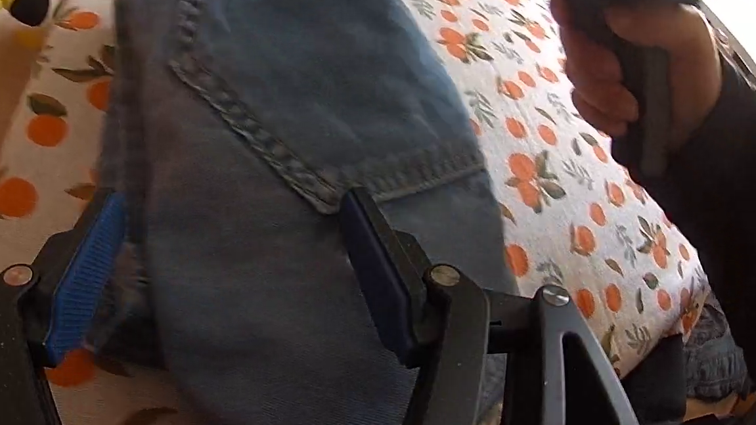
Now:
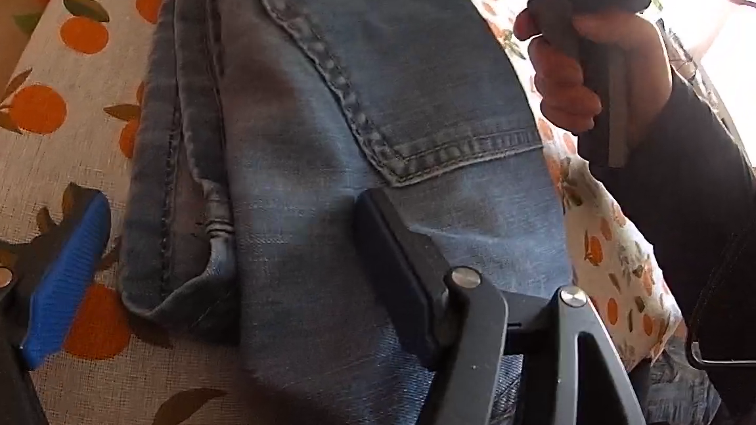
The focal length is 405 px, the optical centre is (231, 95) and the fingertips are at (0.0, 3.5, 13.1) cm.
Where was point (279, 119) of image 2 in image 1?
[191, 174]
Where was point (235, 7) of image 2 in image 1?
[152, 77]
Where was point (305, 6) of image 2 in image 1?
[212, 61]
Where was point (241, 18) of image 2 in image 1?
[157, 86]
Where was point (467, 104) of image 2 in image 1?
[396, 134]
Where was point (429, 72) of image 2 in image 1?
[352, 104]
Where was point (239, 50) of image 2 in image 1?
[156, 116]
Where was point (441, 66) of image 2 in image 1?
[366, 96]
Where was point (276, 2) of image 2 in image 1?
[185, 65]
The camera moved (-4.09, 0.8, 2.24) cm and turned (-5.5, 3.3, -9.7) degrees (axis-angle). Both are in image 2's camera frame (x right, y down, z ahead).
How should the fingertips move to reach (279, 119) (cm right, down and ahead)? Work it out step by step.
Match in image 1: (191, 174)
Lens distortion: small
Corrected for the turn = (191, 174) rotated by (5.5, -3.3, 9.7) degrees = (159, 125)
Parallax in x = 159 − 279 = -120 px
Pixels from centre = 159 − 231 = -72 px
Depth = (focal length × move right − pixels from centre × move ahead) ÷ parallax = (405 × (-4.09) − (-72) × 2.24) ÷ (-120) = (-1656.45 − (-161.28)) ÷ (-120) = -1495.17 ÷ (-120) = 12.5 cm
Right of the camera = (x − centre x) × depth ÷ focal length = (279 − 231) × 12.5 ÷ 405 = 1.5 cm
Down from the camera = (y − centre y) × depth ÷ focal length = (119 − 95) × 12.5 ÷ 405 = 0.7 cm
Offset = (right, down, depth) − fingertips = (1.5, 0.7, 12.5) − (0.0, 3.5, 13.1) = (1.5, -2.8, -0.6) cm
Between the fingers? no
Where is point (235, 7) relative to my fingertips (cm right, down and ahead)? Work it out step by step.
Match in image 1: (152, 77)
Lens distortion: small
Corrected for the turn = (152, 77) rotated by (5.5, -3.3, 9.7) degrees = (134, 22)
Parallax in x = 134 − 235 = -101 px
Pixels from centre = 134 − 231 = -97 px
Depth = (focal length × move right − pixels from centre × move ahead) ÷ parallax = (405 × (-4.09) − (-97) × 2.24) ÷ (-101) = (-1656.45 − (-217.28)) ÷ (-101) = -1439.17 ÷ (-101) = 14.2 cm
Right of the camera = (x − centre x) × depth ÷ focal length = (235 − 231) × 14.2 ÷ 405 = 0.1 cm
Down from the camera = (y − centre y) × depth ÷ focal length = (7 − 95) × 14.2 ÷ 405 = -3.1 cm
Offset = (right, down, depth) − fingertips = (0.1, -3.1, 14.2) − (0.0, 3.5, 13.1) = (0.1, -6.6, 1.1) cm
Between the fingers? no
